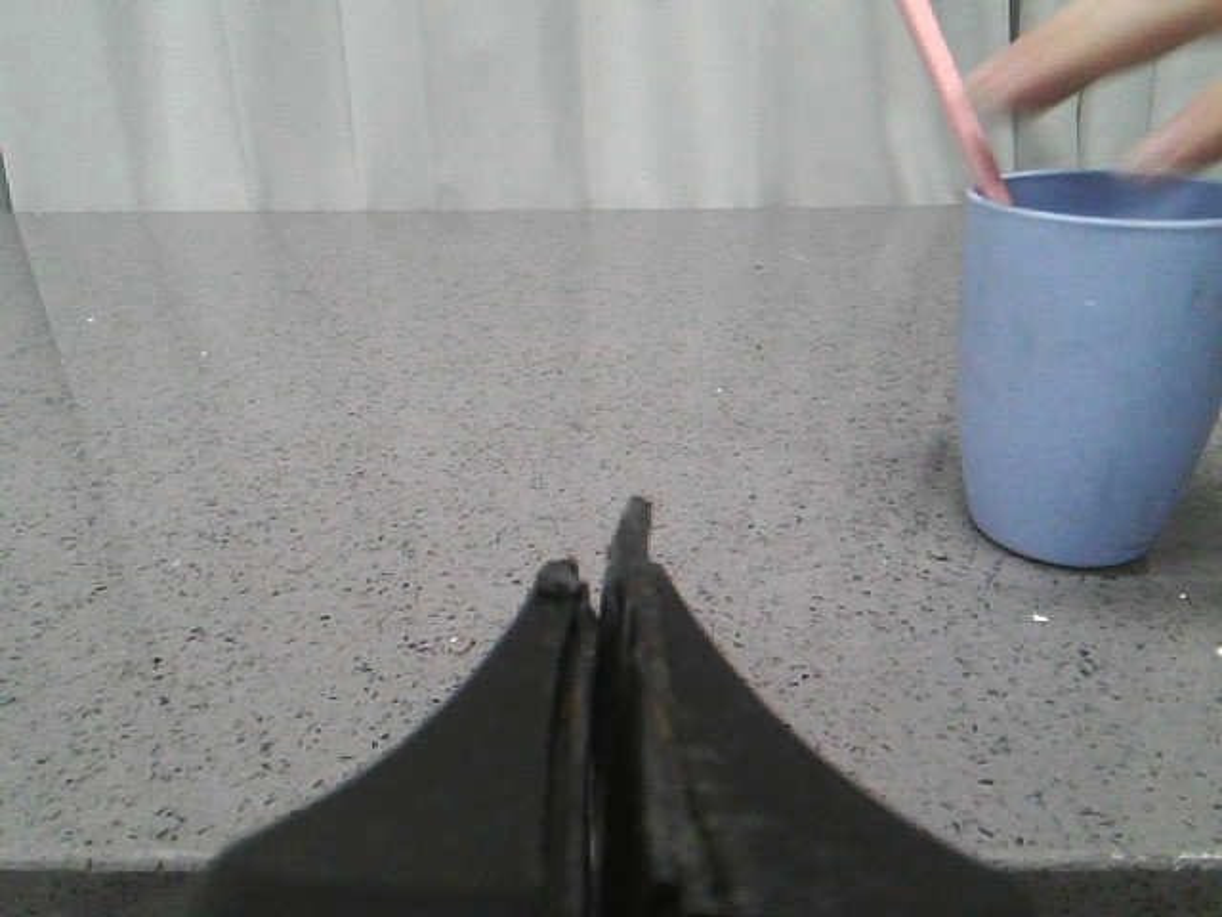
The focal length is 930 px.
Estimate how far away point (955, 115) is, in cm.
25.9
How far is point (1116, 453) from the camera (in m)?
0.26
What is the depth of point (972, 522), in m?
0.31
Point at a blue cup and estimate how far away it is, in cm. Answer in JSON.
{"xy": [1093, 277], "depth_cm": 23.8}
